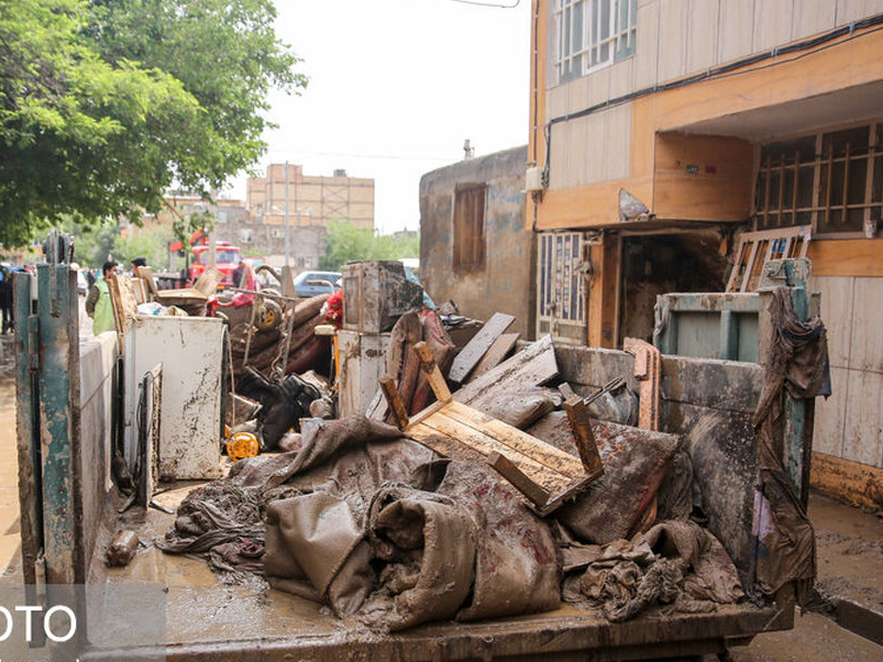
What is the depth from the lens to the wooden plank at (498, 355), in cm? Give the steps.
Opposite edges: (512, 333), (476, 377)
True span parallel to the image plane ~ 37.0 cm
Span in pixels = sqrt((512 - 476)**2 + (377 - 333)**2) = 57 px
Focal length ~ 880 px
Distance = focal length * true span / span in pixels = 880 * 37.0 / 57 = 571.2 cm
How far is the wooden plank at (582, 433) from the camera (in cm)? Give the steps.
Opposite edges: (573, 398), (594, 478)
True span parallel to the image plane ~ 35.7 cm
Span in pixels = sqrt((594 - 573)**2 + (478 - 398)**2) = 83 px
Distance = focal length * true span / span in pixels = 880 * 35.7 / 83 = 378.5 cm
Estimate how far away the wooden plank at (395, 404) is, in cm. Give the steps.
Opposite edges: (384, 376), (405, 431)
True span parallel to the image plane ~ 31.6 cm
Span in pixels = sqrt((405 - 384)**2 + (431 - 376)**2) = 59 px
Distance = focal length * true span / span in pixels = 880 * 31.6 / 59 = 471.3 cm
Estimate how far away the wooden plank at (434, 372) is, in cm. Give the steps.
Opposite edges: (418, 341), (445, 403)
True span parallel to the image plane ~ 38.8 cm
Span in pixels = sqrt((445 - 418)**2 + (403 - 341)**2) = 68 px
Distance = focal length * true span / span in pixels = 880 * 38.8 / 68 = 502.1 cm
